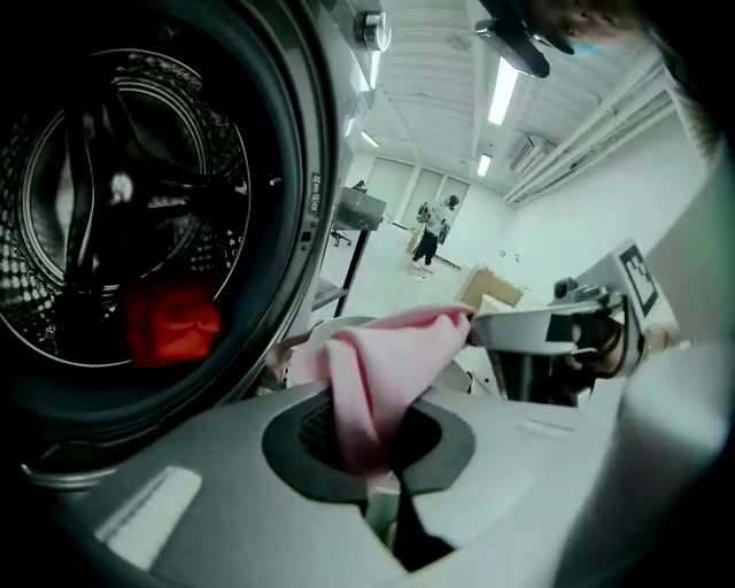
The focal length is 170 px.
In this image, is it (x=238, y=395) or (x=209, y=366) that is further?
(x=238, y=395)

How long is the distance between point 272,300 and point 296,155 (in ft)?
0.662

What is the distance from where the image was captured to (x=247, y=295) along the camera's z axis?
0.232m

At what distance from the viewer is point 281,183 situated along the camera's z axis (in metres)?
0.172

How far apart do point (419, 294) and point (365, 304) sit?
938mm

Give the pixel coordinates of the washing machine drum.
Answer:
(125,207)

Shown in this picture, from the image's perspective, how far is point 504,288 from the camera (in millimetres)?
1785

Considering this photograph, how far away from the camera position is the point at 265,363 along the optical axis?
26.3 cm

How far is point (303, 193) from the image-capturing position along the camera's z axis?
0.669ft

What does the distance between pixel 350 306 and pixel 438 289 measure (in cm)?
166.3

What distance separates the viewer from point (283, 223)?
203 millimetres

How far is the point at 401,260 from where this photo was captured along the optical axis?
10.031ft

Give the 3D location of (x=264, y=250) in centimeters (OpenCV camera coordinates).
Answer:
(-14.1, -6.0, 22.4)

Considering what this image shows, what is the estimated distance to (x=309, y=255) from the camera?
287 millimetres

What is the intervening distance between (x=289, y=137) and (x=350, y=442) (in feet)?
0.854

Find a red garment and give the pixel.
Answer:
(172, 324)

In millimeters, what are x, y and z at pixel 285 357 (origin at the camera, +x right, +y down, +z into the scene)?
(-138, 114, 281)

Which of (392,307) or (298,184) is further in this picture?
(392,307)

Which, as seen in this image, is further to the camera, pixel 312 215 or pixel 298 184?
pixel 312 215
